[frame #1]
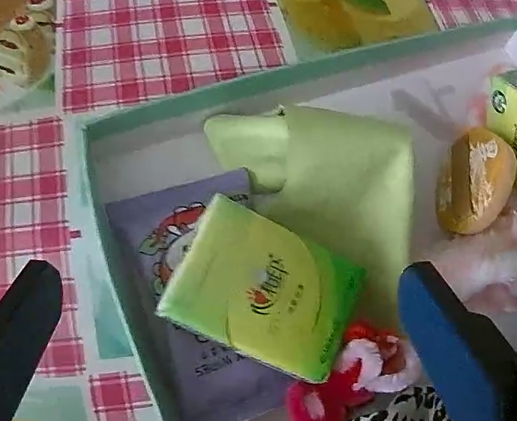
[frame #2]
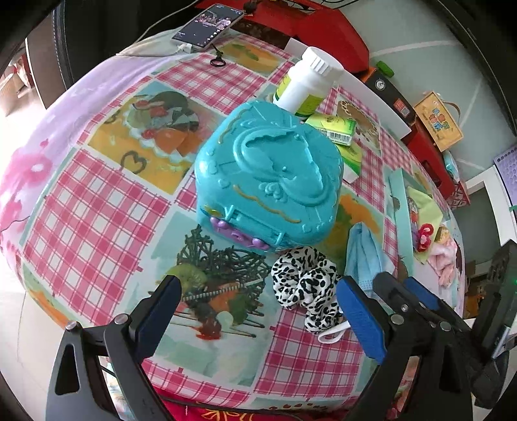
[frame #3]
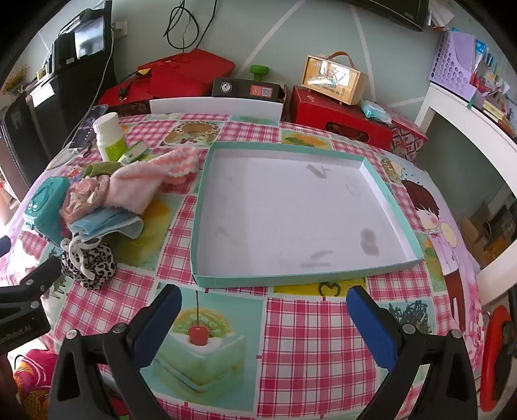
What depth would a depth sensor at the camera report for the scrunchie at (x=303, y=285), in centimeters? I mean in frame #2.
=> 13.8 cm
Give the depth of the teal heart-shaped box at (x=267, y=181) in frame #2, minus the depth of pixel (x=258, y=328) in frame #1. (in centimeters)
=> -6.1 cm
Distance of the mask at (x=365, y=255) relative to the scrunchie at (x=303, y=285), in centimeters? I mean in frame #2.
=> 8.1 cm
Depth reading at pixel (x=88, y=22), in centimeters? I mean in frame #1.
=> 23.0 cm
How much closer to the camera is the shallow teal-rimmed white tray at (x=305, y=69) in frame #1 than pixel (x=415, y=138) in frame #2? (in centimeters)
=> 21.0 cm
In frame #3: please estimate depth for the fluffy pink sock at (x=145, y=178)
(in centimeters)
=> 20.9 cm
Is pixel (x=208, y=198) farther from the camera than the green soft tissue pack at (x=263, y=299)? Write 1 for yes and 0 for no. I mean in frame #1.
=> 1
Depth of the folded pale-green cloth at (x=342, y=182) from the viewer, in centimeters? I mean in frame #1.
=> 17.2 cm
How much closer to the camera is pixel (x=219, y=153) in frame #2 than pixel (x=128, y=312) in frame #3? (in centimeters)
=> 7.1 cm
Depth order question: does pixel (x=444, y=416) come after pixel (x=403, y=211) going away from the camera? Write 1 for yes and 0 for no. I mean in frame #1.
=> 0
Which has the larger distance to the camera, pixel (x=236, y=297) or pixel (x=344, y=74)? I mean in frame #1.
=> pixel (x=344, y=74)
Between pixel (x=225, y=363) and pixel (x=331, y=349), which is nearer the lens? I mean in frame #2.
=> pixel (x=225, y=363)
